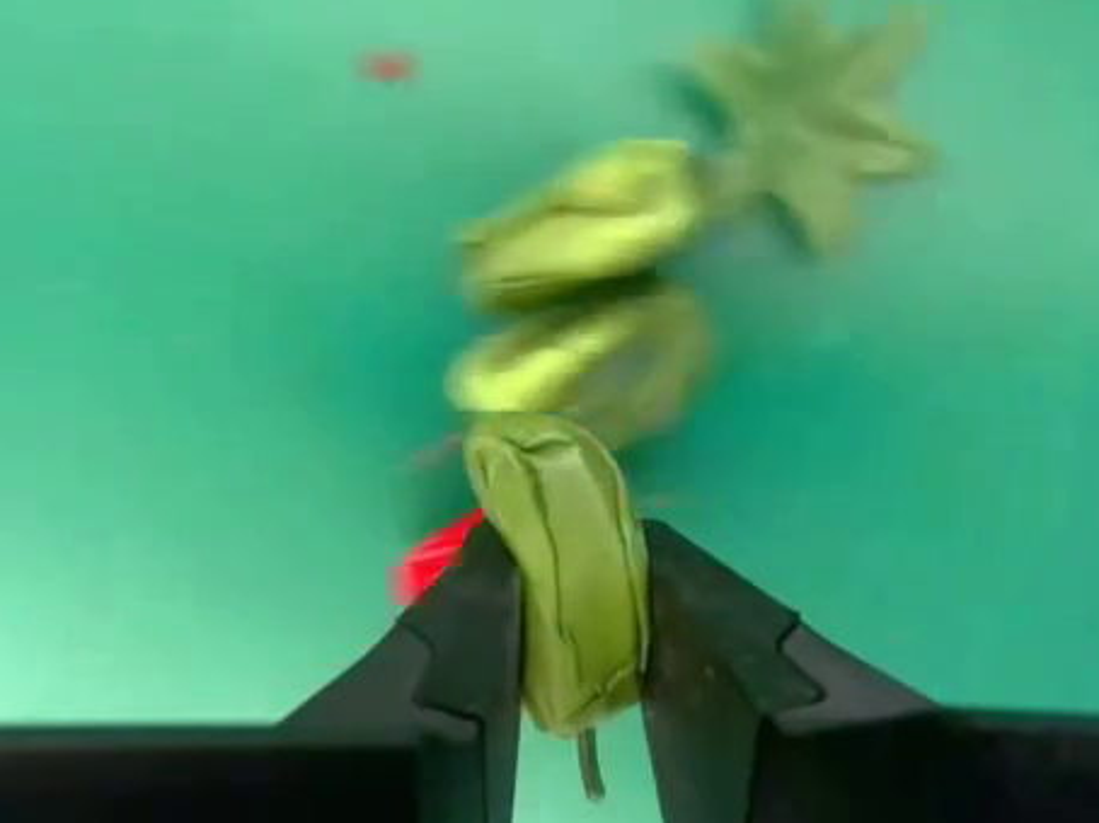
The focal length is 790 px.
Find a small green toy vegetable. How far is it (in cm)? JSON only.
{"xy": [611, 216], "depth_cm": 11.8}
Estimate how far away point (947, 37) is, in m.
0.12
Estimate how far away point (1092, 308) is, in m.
0.13
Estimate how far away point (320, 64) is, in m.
0.14
